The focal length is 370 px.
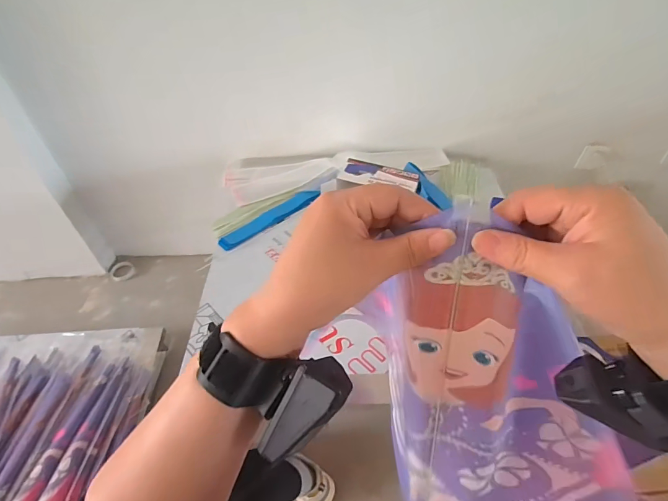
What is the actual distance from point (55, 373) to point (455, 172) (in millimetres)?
1243

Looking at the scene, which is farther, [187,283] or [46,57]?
[187,283]

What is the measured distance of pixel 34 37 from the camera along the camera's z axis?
99.5 cm

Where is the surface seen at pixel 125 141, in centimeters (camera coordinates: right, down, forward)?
(-71.3, -37.2, 127.7)

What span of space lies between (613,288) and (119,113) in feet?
4.670

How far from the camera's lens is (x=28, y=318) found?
4.404ft

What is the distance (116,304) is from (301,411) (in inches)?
53.11

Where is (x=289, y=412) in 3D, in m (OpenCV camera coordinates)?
(-0.027, 0.098, 0.225)

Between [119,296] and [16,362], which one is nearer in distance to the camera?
[16,362]

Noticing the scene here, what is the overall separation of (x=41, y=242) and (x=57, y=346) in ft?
1.933

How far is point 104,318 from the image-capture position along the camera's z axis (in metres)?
1.336

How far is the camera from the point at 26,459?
2.853ft

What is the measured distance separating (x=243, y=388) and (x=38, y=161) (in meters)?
1.280

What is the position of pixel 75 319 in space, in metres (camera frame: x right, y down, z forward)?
(-0.927, 0.245, 1.339)

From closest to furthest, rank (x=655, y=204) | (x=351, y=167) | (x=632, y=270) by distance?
(x=632, y=270), (x=351, y=167), (x=655, y=204)

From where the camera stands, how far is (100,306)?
135.8 centimetres

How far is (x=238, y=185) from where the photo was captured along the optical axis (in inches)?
40.98

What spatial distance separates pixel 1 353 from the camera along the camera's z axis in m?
1.077

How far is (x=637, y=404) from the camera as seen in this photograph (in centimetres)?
21.2

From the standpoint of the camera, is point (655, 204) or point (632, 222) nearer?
point (632, 222)

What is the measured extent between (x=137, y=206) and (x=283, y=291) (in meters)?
1.386

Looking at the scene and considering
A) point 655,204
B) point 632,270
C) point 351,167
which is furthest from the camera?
point 655,204

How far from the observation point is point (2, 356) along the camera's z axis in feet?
3.510
